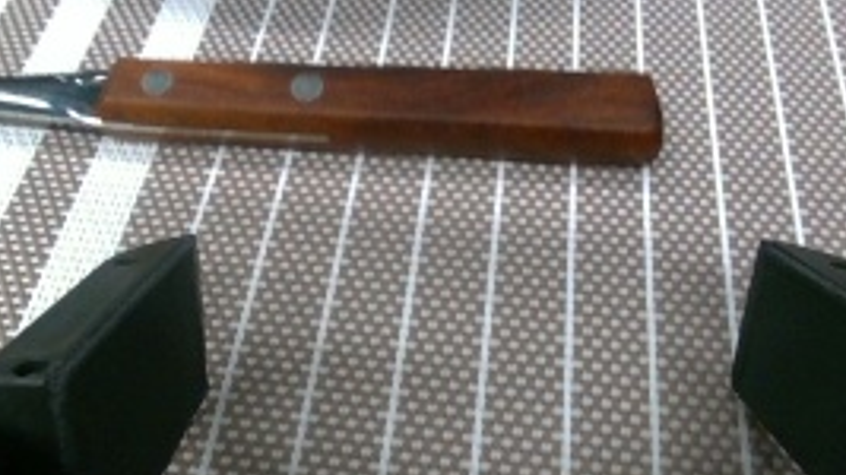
How far back from the lens is the wooden handle? Roughly is fine.

Looks like 12 centimeters.

How long is it, the wooden handle? Roughly is fine.

Estimated 10 centimeters.

